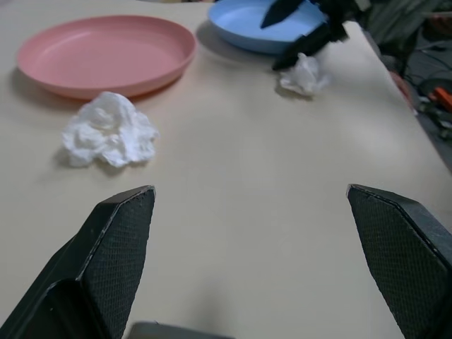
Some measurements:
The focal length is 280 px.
To grasp the crumpled white tissue wad at x=110, y=130, the gripper must open about 0.071 meters.
The image puts the crumpled white tissue wad at x=110, y=130 at a depth of 0.225 meters.
